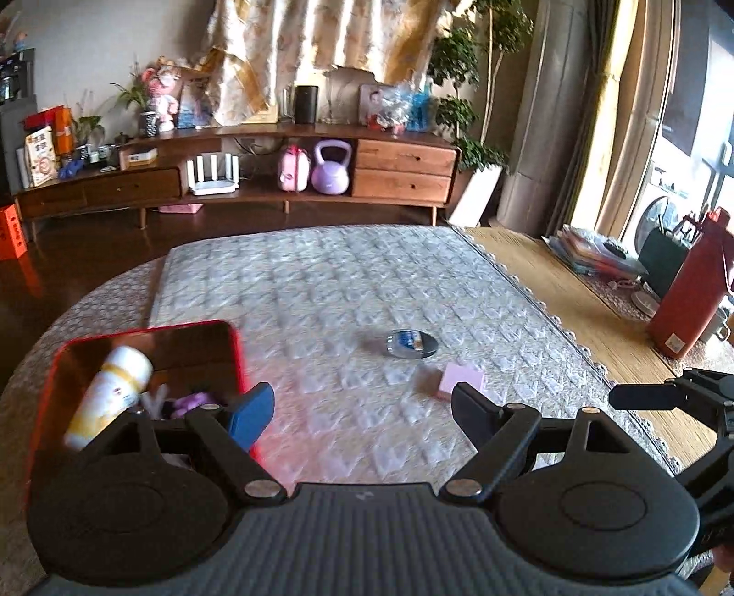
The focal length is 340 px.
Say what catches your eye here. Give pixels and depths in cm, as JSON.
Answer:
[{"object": "bottle", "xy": [110, 394], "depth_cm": 21.4}]

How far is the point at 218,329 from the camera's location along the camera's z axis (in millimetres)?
286

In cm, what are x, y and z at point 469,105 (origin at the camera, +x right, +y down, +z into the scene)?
(57.8, -109.1, 158.2)

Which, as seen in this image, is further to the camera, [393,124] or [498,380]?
[393,124]

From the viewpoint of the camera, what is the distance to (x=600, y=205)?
150.5cm

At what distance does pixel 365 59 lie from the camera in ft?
4.46

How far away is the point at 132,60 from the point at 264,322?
1.96 m

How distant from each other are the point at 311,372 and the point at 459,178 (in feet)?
5.40

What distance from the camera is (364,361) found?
35.5 cm

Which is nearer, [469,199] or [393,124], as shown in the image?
[393,124]

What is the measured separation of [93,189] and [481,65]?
7.022 feet

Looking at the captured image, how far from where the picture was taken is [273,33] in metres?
1.23

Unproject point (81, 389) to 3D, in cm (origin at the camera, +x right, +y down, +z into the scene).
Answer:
(-28.1, 8.4, 25.0)

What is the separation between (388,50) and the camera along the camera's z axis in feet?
4.59

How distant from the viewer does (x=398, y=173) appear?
160.4 cm

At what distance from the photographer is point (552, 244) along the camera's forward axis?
67.8 centimetres

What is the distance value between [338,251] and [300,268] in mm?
79

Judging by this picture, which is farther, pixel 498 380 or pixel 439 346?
pixel 439 346
